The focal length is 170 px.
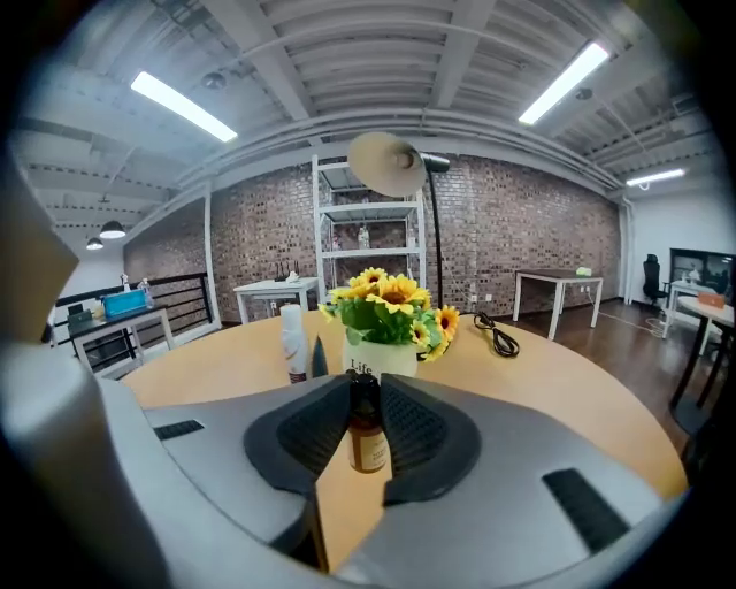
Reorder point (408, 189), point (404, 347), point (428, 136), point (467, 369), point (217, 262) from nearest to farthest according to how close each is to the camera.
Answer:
point (404, 347) → point (467, 369) → point (408, 189) → point (428, 136) → point (217, 262)

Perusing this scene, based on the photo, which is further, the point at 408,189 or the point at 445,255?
the point at 445,255

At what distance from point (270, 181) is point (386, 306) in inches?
115.01

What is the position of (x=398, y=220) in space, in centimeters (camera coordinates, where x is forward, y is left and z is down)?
(209.1, -42.8, -86.2)

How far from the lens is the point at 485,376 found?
0.241 meters

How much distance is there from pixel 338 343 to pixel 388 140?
1.439ft

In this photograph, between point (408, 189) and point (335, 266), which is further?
point (335, 266)

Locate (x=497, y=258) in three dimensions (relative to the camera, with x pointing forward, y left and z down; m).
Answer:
(2.090, -1.879, -0.426)

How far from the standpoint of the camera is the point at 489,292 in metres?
2.164

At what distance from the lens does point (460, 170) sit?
1.960 metres

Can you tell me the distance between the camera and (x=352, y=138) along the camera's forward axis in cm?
198.4

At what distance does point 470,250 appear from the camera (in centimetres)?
211.0

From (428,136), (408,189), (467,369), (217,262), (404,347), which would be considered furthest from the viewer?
(217,262)

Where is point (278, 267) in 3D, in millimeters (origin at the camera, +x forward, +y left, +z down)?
(2363, 1246, -303)

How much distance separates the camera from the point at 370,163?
0.308 metres

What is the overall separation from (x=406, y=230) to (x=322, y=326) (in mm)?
1905

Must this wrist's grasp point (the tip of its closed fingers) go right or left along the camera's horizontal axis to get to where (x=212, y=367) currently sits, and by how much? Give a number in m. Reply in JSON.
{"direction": "left", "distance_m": 0.326}

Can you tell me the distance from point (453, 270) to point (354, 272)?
132.6cm

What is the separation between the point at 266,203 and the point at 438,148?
8.509ft

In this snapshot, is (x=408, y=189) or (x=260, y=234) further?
(x=260, y=234)

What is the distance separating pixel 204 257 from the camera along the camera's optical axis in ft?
8.104

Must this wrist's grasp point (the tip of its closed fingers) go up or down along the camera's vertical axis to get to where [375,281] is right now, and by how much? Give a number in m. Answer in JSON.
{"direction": "up", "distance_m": 0.063}

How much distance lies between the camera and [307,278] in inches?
78.84

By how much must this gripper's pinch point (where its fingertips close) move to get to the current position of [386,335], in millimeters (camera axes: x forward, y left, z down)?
(123, -37, 11)

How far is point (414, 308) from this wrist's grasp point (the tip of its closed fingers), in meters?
0.124

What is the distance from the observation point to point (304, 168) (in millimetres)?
2110

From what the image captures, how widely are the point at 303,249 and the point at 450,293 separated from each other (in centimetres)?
211.2
